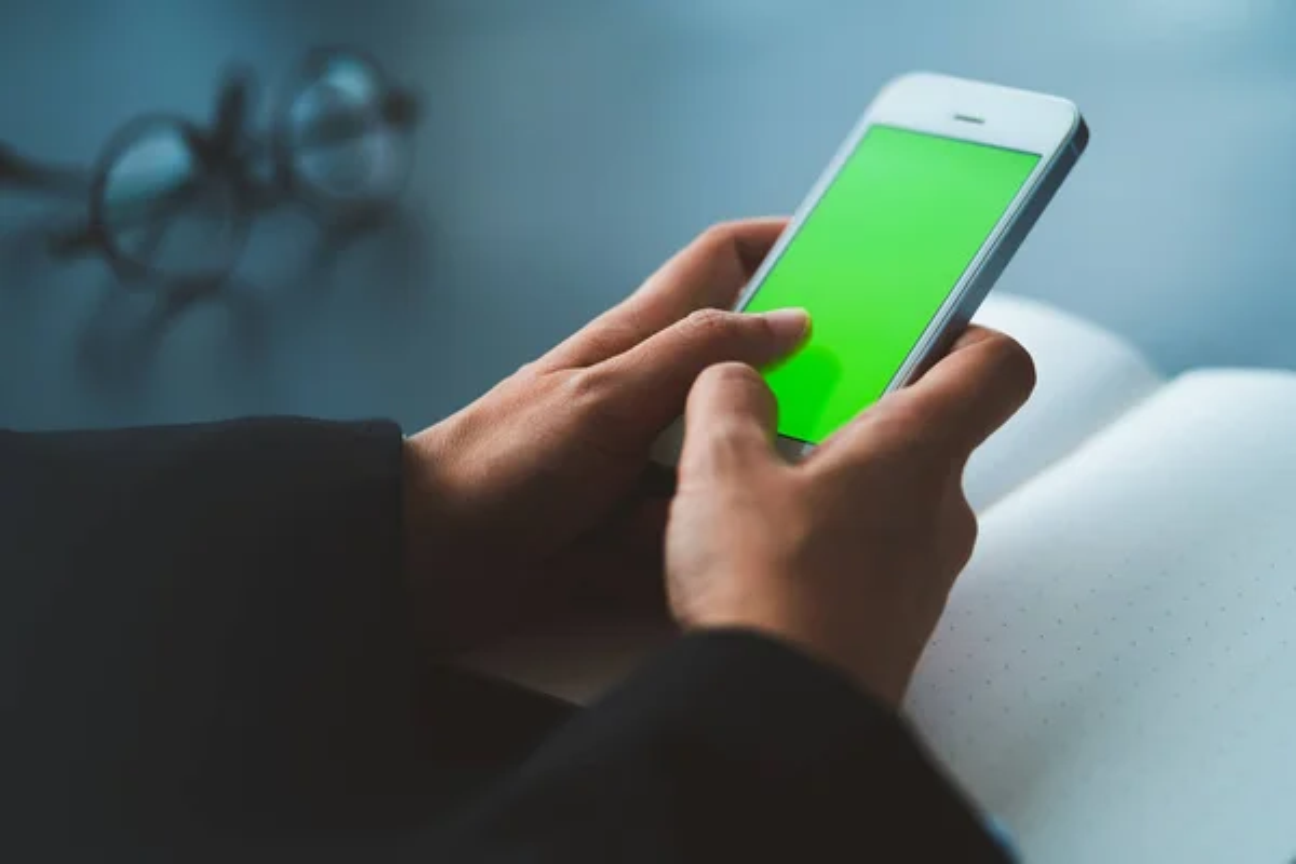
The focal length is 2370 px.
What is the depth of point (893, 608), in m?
0.41
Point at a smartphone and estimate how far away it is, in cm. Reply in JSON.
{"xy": [906, 243], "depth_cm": 52.6}
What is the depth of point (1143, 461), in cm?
52.9
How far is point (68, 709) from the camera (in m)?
0.43
